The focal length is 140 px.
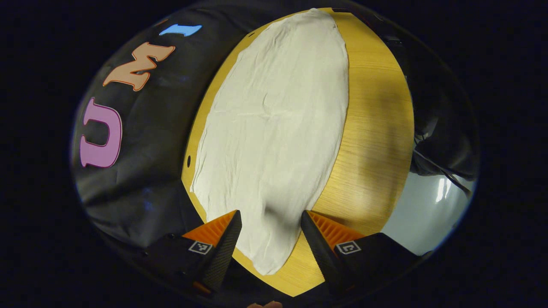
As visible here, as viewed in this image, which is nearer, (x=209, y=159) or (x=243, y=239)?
(x=243, y=239)

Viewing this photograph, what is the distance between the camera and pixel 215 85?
1.451ft

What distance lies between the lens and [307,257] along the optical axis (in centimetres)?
11.8

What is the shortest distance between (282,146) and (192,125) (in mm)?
578

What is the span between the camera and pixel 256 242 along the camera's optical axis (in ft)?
0.550

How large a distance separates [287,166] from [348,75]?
0.487 ft

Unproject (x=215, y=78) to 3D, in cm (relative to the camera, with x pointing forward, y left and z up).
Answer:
(49.4, 27.2, 41.8)

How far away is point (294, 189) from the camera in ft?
0.479

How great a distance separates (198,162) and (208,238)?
343 mm

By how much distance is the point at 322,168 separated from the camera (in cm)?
12.9

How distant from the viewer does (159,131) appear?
429 mm

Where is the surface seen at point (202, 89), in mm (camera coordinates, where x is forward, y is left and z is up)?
(534, 356, 381)

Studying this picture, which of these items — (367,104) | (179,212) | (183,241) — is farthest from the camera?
(179,212)

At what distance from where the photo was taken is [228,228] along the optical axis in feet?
0.323

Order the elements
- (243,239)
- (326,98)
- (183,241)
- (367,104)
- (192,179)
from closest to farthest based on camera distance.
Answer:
(183,241) < (367,104) < (326,98) < (243,239) < (192,179)

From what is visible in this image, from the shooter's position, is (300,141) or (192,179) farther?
(192,179)

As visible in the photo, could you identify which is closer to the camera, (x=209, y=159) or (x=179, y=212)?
(x=209, y=159)

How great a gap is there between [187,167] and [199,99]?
0.376 metres

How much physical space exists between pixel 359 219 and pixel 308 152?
0.095m

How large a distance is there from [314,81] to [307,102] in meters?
0.038

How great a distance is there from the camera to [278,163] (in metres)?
0.165

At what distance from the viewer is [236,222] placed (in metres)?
0.119

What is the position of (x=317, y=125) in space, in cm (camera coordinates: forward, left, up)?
(13.8, -4.6, 3.8)
